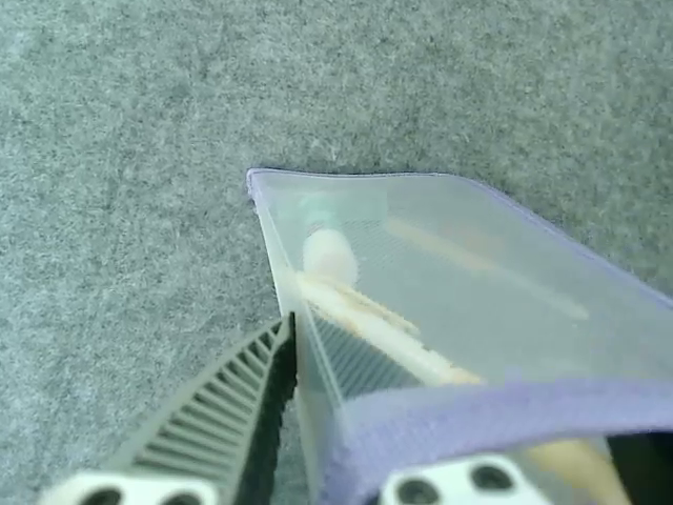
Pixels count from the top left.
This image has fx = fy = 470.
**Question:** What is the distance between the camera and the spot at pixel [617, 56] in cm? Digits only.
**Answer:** 25.8

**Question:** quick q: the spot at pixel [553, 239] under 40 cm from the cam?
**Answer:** Yes

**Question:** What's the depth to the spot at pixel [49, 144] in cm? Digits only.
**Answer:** 21.5

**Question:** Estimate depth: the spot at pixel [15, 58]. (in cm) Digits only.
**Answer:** 21.1

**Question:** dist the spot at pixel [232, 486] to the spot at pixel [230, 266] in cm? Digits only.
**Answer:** 15.7

